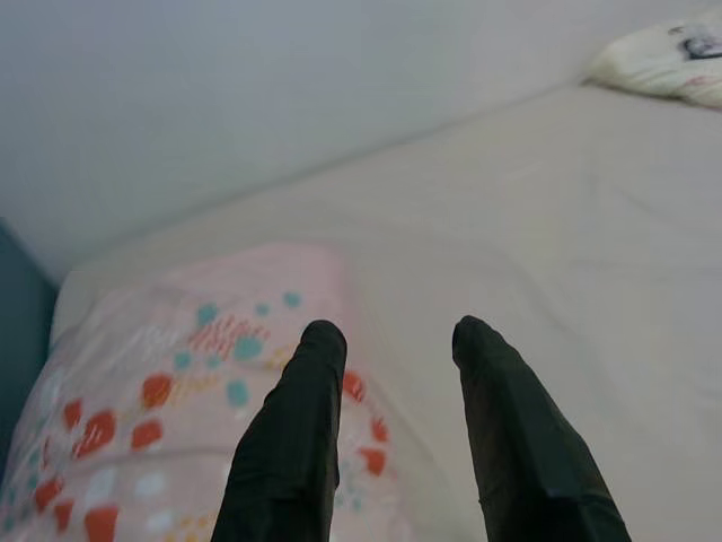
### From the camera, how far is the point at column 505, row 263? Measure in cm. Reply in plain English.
It's about 66.8cm away.

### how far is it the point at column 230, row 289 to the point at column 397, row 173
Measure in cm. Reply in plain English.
About 48.7cm, straight-line.

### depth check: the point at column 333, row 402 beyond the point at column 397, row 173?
No

